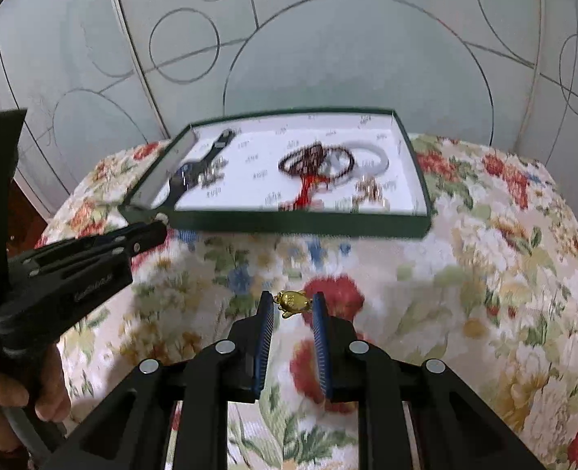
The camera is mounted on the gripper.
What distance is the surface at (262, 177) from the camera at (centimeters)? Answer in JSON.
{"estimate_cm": 29.0}
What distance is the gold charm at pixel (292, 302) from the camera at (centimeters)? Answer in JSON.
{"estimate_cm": 12.6}
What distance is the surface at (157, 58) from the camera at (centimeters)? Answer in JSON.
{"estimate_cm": 32.9}
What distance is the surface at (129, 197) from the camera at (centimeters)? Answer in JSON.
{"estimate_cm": 26.4}
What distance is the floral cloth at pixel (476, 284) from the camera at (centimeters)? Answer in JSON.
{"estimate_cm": 16.4}
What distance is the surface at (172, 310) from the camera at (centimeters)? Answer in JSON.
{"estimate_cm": 19.4}
